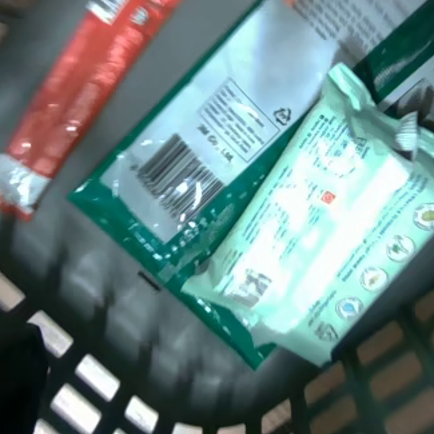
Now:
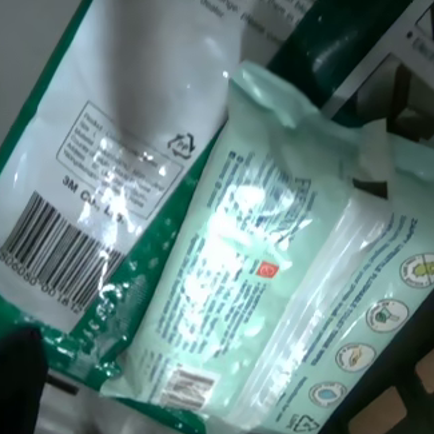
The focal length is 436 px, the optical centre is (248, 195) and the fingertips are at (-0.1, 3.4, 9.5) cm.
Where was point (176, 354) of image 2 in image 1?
[252, 254]
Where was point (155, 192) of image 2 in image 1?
[257, 144]
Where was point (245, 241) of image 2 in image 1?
[318, 174]
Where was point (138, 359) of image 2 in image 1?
[221, 258]
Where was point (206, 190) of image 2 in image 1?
[300, 137]
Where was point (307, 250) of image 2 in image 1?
[356, 187]
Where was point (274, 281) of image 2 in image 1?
[330, 207]
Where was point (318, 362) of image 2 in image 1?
[347, 279]
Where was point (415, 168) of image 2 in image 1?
[431, 150]
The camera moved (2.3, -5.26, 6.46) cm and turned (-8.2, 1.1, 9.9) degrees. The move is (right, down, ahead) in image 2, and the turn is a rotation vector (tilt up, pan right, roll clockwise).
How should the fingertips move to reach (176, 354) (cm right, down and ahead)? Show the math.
Match in image 1: (252, 254)
Lens distortion: small
With the camera's turn undone = (252, 254) rotated by (8.2, -1.1, -9.9) degrees = (248, 191)
Parallax in y = 191 − 354 = -163 px
Pixels from centre = 191 − 195 = -4 px
Depth = (focal length × move down − pixels from centre × move ahead) ÷ parallax = (436 × (-5.26) − (-4) × 6.46) ÷ (-163) = (-2293.36 − (-25.84)) ÷ (-163) = -2267.52 ÷ (-163) = 13.9 cm
Right of the camera = (x − centre x) × depth ÷ focal length = (176 − 248) × 13.9 ÷ 436 = -2.3 cm
Down from the camera = (y − centre y) × depth ÷ focal length = (354 − 195) × 13.9 ÷ 436 = 5.1 cm
Offset = (right, down, depth) − fingertips = (-2.3, 5.1, 13.9) − (-0.1, 3.4, 9.5) = (-2.2, 1.7, 4.4) cm
Between the fingers? no
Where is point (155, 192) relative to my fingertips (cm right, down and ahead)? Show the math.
Match in image 1: (257, 144)
Lens distortion: small
With the camera's turn undone = (257, 144) rotated by (8.2, -1.1, -9.9) degrees = (234, 79)
Parallax in y = 79 − 192 = -113 px
Pixels from centre = 79 − 195 = -116 px
Depth = (focal length × move down − pixels from centre × move ahead) ÷ parallax = (436 × (-5.26) − (-116) × 6.46) ÷ (-113) = (-2293.36 − (-749.36)) ÷ (-113) = -1544 ÷ (-113) = 13.7 cm
Right of the camera = (x − centre x) × depth ÷ focal length = (155 − 248) × 13.7 ÷ 436 = -2.9 cm
Down from the camera = (y − centre y) × depth ÷ focal length = (192 − 195) × 13.7 ÷ 436 = -0.1 cm
Offset = (right, down, depth) − fingertips = (-2.9, -0.1, 13.7) − (-0.1, 3.4, 9.5) = (-2.8, -3.5, 4.2) cm
Between the fingers? no
